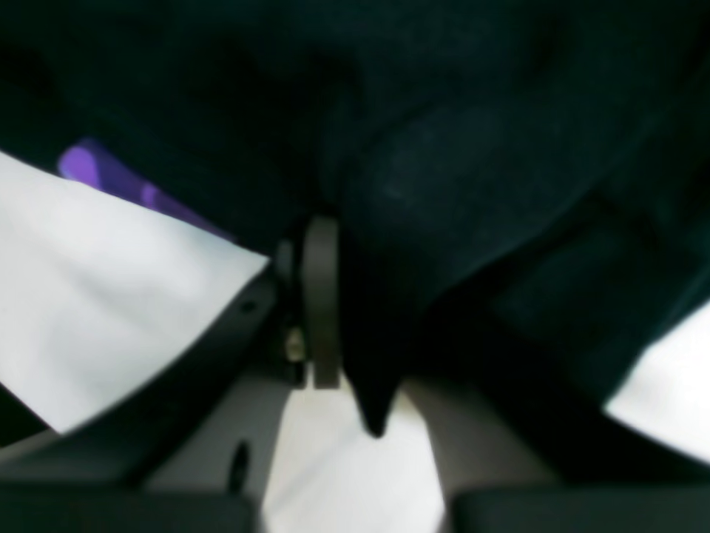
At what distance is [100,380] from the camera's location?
0.192 metres

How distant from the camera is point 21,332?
0.209 meters

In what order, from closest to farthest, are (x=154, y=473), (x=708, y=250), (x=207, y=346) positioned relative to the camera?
(x=154, y=473) → (x=207, y=346) → (x=708, y=250)

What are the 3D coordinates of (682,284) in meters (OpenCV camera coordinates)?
(0.085, 0.005, 0.105)

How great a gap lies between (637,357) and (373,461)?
0.090 m

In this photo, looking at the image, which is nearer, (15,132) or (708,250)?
(708,250)

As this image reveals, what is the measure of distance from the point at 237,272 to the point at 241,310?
0.270 feet

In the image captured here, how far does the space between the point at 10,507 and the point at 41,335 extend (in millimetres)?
211

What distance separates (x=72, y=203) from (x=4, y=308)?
77mm

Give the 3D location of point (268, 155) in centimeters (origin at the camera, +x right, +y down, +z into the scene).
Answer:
(-2.9, -3.8, 13.8)

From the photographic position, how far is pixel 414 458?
14.0 cm

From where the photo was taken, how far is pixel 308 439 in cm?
15.2

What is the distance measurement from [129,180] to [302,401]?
0.340 feet

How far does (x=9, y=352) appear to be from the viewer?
0.213 meters

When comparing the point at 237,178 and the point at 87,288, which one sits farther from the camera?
the point at 87,288

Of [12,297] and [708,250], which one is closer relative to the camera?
[708,250]

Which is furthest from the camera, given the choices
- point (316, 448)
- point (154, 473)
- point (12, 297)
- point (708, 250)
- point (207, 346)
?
point (12, 297)

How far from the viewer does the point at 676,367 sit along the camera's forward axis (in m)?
0.115

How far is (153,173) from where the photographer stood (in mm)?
143

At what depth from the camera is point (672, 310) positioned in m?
0.108

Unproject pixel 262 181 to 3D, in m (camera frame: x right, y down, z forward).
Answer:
(-0.031, -0.029, 0.138)

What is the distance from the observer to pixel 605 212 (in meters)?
0.113

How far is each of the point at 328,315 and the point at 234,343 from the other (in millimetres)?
27
